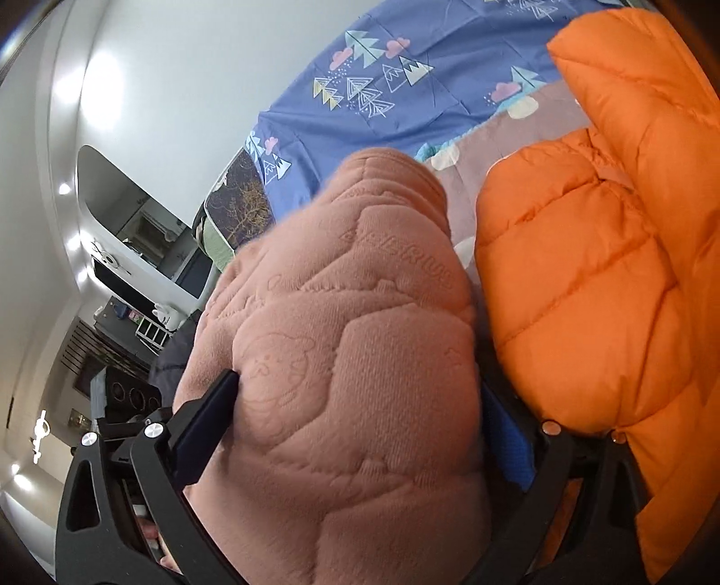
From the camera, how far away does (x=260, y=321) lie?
0.087 metres

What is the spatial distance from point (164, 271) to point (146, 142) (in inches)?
74.11

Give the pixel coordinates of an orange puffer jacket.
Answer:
[608,279]

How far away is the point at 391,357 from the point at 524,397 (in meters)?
0.049

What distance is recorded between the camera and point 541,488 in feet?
0.138

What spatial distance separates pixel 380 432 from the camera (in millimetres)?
65

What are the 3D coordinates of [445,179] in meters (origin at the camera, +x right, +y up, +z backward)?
(0.138, 0.173, -0.389)

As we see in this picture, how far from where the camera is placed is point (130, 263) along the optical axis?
205.1 cm

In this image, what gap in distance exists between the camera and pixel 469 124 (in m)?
0.488

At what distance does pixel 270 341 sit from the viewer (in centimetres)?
8.2

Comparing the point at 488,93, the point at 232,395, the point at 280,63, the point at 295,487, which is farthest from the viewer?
the point at 280,63

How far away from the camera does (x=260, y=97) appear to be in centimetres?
77.3

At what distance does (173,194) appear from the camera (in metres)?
1.218

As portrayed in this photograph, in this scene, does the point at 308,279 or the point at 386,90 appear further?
the point at 386,90

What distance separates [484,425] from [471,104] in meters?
0.655

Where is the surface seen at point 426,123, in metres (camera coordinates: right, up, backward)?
(0.166, 0.400, -0.556)

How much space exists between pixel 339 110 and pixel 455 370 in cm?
79.7

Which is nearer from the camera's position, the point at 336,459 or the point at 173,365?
the point at 336,459

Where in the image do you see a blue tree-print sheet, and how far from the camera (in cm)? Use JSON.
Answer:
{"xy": [405, 81], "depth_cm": 54.8}

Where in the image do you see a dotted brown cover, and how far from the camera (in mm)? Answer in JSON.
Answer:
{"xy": [477, 153], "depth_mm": 356}
